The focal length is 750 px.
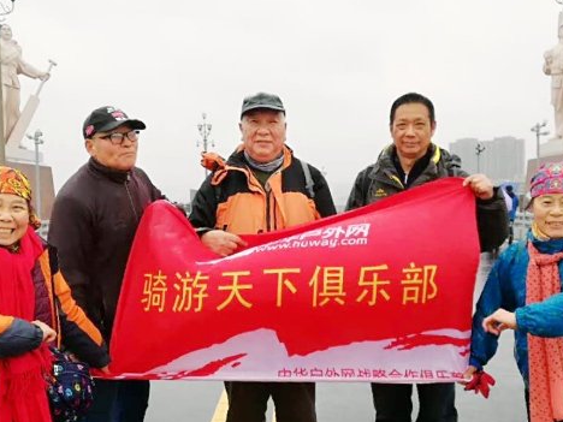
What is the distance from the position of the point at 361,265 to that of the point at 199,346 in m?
0.77

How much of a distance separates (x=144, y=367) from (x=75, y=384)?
438 millimetres

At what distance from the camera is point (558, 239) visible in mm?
2902

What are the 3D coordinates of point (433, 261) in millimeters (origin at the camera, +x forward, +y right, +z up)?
(3150, 645, -214)

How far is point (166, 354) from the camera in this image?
3187 mm

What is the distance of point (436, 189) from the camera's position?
329cm

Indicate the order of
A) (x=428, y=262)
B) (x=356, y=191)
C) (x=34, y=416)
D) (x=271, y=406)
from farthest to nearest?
1. (x=271, y=406)
2. (x=356, y=191)
3. (x=428, y=262)
4. (x=34, y=416)

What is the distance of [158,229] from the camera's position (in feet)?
11.1

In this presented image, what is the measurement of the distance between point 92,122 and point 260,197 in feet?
2.69

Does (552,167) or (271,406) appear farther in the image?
(271,406)

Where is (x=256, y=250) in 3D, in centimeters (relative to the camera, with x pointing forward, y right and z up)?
(326, -11, -17)

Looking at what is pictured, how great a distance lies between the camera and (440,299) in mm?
3122

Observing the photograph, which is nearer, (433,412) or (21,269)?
(21,269)

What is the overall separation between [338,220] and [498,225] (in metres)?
0.70

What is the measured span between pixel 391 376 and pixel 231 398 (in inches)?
33.1

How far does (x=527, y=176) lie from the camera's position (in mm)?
32961

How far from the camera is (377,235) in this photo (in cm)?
323

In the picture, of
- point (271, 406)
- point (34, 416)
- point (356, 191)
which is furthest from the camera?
point (271, 406)

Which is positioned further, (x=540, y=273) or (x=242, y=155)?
(x=242, y=155)

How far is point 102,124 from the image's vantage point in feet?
10.9

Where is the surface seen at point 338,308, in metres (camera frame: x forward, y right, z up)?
(3.14, 0.24, -0.41)

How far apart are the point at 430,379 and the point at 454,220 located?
0.68 meters

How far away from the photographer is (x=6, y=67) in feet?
93.2
